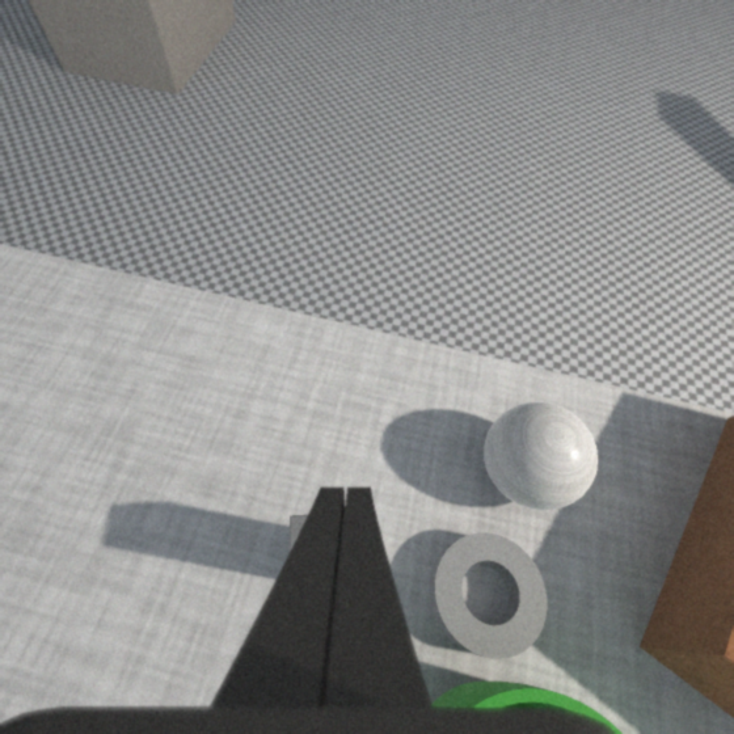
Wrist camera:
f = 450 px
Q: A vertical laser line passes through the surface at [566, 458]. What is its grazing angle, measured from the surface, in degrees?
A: About 68 degrees
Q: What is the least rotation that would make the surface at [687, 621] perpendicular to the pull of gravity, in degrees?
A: About 90 degrees
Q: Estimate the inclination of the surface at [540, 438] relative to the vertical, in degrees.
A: About 70 degrees
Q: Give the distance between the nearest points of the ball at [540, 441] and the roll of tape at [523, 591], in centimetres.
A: About 2 centimeters
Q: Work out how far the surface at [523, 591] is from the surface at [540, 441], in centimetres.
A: About 8 centimeters
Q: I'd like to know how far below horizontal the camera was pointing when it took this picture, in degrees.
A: About 61 degrees
